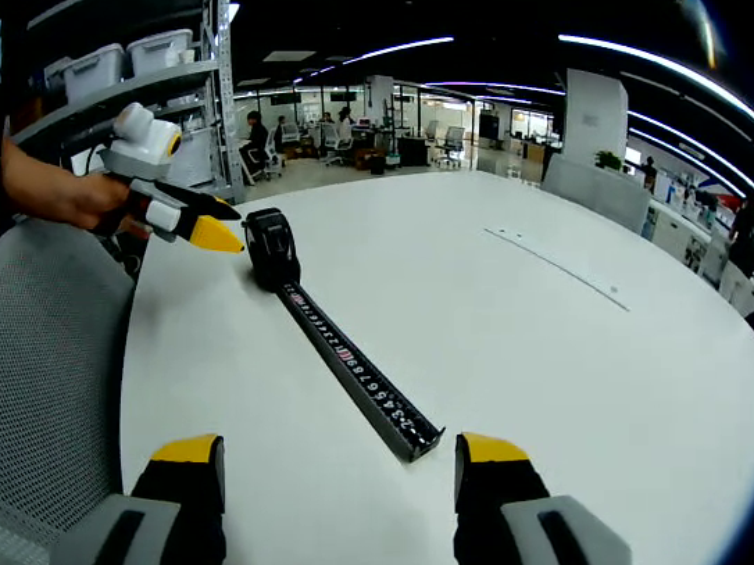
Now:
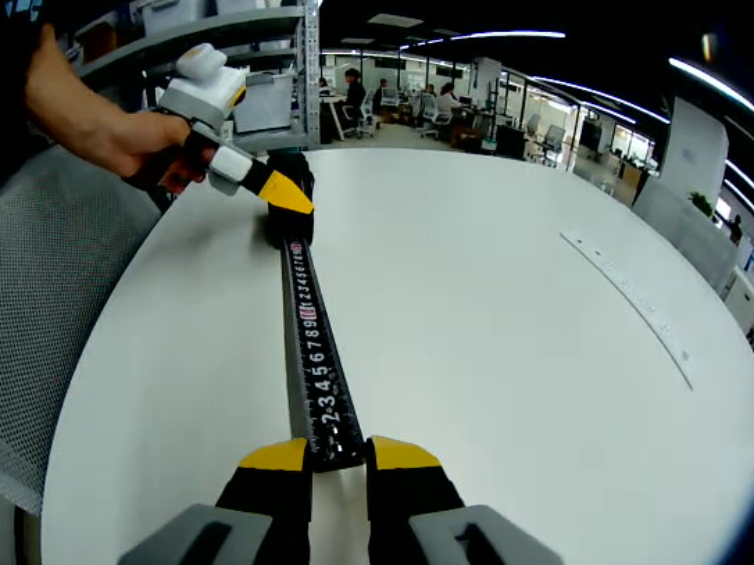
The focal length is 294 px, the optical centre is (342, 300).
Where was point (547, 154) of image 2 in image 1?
[450, 155]
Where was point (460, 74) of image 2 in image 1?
[354, 96]
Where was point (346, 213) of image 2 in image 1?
[311, 251]
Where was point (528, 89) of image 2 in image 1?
[421, 97]
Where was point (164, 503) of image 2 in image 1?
[282, 508]
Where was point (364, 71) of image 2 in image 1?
[262, 111]
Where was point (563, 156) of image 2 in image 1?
[465, 152]
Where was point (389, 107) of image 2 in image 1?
[291, 143]
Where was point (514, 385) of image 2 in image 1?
[487, 339]
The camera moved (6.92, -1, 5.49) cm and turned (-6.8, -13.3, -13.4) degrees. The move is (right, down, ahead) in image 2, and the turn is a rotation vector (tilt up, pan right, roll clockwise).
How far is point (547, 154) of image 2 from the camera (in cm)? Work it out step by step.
Match in image 1: (450, 155)
Lens distortion: too large to triangulate
Depth ≈ 385.8 cm
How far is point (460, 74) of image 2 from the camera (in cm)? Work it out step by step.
Match in image 1: (354, 96)
Lens distortion: too large to triangulate
Depth ≈ 452.0 cm
